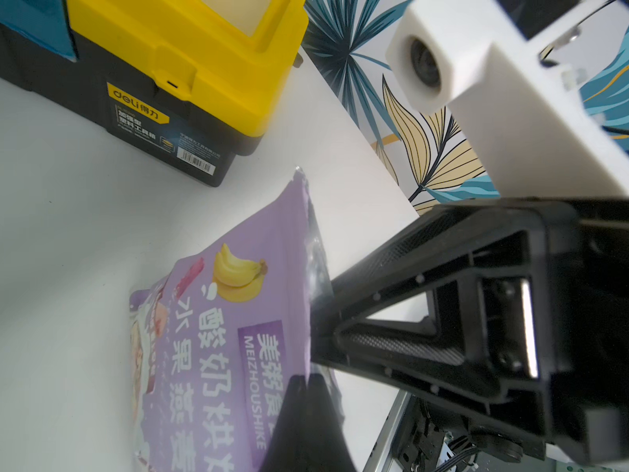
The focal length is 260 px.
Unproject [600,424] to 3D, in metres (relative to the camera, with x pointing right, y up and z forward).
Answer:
(0.074, -0.046, 0.071)

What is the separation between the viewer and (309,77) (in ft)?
1.702

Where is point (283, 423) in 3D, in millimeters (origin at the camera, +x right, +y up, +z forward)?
(-8, -47, 70)

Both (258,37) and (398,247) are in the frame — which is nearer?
(398,247)

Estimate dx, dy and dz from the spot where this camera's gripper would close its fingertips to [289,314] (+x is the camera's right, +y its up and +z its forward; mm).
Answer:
(-6, 22, 4)

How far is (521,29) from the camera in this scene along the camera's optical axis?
0.081m

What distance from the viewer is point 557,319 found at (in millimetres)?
79

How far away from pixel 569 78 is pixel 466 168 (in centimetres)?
48.6

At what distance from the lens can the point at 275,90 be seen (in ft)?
0.714

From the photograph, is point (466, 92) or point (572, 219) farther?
point (466, 92)

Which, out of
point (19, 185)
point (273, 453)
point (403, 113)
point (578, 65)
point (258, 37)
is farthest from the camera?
point (403, 113)

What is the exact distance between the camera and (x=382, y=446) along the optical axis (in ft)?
1.148

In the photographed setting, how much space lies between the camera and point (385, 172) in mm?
549

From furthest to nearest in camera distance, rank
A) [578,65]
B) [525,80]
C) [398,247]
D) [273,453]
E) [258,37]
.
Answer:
[578,65]
[258,37]
[398,247]
[525,80]
[273,453]

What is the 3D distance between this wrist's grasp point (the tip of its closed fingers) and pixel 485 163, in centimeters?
11.1

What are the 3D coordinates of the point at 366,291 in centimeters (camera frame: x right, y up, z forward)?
(1.8, -1.8, 9.4)

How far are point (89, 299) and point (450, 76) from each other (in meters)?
0.313

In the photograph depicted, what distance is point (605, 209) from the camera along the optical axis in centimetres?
7.7

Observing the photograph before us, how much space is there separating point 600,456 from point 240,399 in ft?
0.374

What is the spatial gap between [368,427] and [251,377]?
0.315m

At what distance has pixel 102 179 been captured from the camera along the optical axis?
0.274m

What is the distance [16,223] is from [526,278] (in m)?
0.362

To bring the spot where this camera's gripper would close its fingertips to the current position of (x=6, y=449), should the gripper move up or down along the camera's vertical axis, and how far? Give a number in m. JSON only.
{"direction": "down", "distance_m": 0.098}

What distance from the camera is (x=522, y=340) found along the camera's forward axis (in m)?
0.081

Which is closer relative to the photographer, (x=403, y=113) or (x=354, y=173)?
(x=354, y=173)

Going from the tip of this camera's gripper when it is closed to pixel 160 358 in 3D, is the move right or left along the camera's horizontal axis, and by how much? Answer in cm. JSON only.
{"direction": "left", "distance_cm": 9.1}

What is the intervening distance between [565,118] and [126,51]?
25.2 centimetres
